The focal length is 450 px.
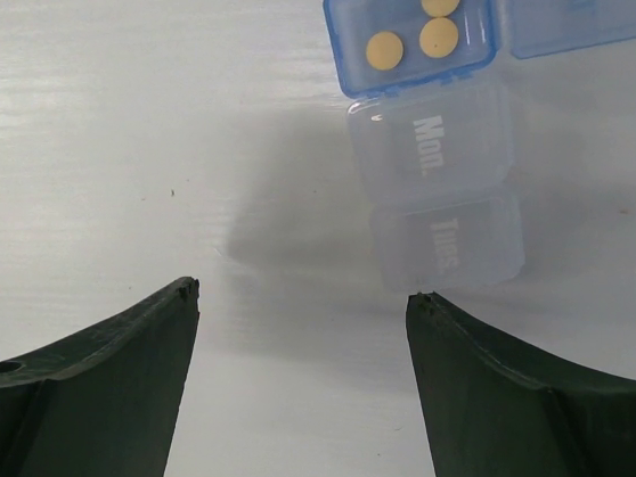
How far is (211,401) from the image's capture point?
0.20 meters

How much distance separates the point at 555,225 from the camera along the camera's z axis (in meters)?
0.14

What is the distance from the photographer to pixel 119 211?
6.59 inches

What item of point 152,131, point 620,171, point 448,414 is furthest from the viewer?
point 152,131

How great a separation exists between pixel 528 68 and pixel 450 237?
0.05 meters

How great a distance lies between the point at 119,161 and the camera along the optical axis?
159 mm

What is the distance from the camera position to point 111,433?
8.8 cm

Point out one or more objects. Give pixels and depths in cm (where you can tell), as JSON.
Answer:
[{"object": "pill box lid", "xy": [575, 0], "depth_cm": 11.6}, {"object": "clear weekday pill box", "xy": [438, 182]}]

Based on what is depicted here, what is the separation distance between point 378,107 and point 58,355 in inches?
4.17

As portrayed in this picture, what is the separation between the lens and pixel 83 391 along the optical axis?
7.7 cm

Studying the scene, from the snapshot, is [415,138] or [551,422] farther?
[415,138]

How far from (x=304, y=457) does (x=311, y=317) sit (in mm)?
74

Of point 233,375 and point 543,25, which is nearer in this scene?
point 543,25

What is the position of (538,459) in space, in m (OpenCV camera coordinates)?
(0.031, 0.031, 0.062)

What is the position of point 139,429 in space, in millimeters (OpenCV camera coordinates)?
(-41, 44, 102)

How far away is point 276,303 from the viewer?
0.556 feet

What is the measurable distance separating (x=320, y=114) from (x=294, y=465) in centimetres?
15.5

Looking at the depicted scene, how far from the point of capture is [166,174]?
0.16m
